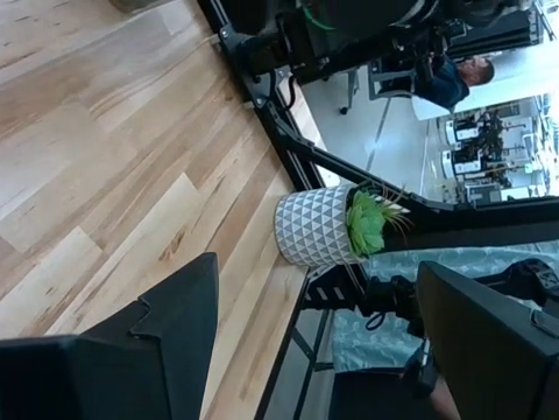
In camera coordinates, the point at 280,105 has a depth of 66.6 centimeters.
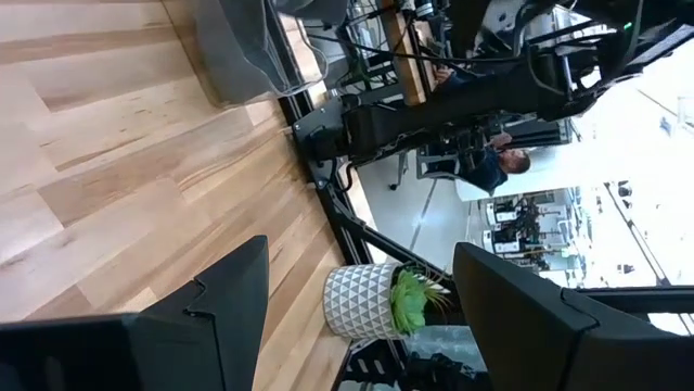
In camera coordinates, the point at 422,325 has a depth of 61.2 centimeters.
